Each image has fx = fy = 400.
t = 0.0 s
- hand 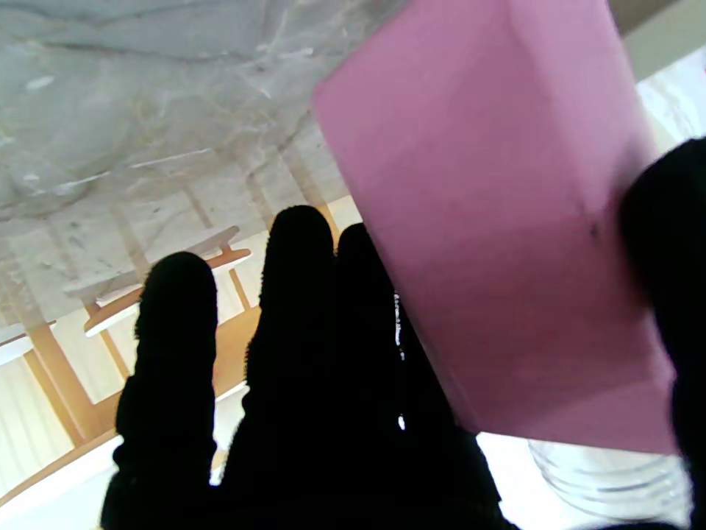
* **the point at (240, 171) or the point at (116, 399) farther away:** The point at (116, 399).
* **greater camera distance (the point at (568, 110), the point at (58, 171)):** The point at (58, 171).
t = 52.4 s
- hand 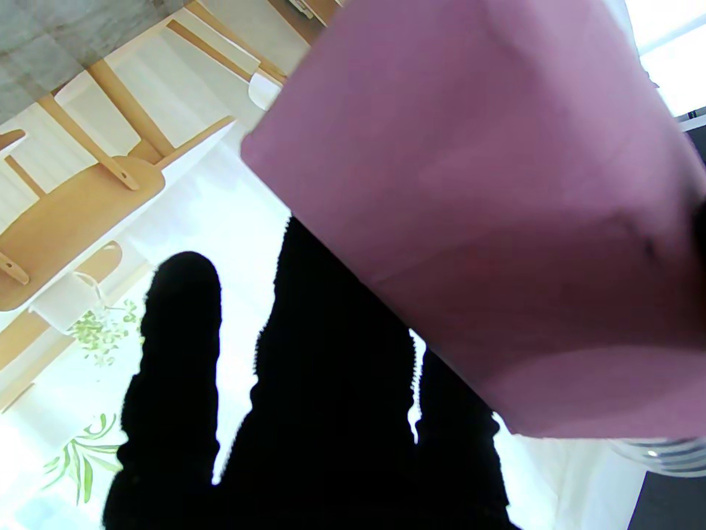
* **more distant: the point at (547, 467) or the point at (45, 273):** The point at (547, 467).
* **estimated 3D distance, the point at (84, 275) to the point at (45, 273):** 3 cm.
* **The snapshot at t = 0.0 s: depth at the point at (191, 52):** 10 cm.
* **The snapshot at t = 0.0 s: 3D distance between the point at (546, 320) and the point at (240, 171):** 17 cm.
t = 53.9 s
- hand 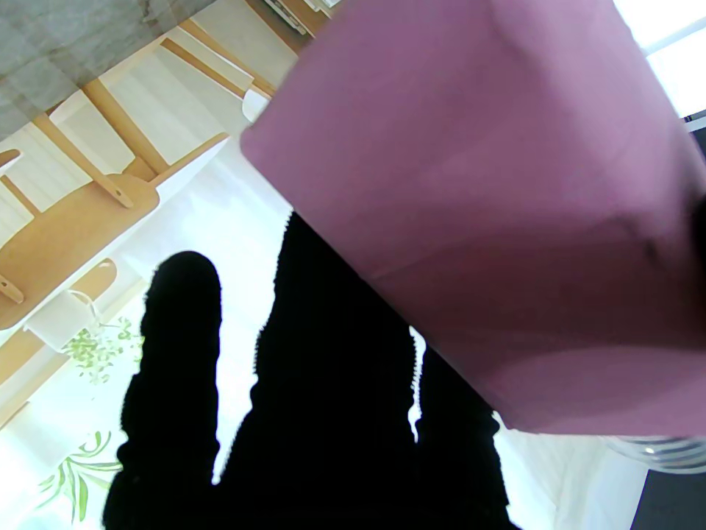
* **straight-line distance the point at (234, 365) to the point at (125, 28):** 31 cm.
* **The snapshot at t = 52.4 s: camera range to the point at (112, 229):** 36 cm.
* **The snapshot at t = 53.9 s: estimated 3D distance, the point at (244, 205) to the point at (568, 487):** 59 cm.
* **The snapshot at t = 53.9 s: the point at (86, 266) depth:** 36 cm.
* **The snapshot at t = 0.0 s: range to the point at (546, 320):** 8 cm.
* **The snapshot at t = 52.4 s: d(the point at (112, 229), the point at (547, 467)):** 60 cm.
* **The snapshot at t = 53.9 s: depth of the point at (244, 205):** 41 cm.
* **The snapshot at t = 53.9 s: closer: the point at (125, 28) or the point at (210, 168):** The point at (125, 28).
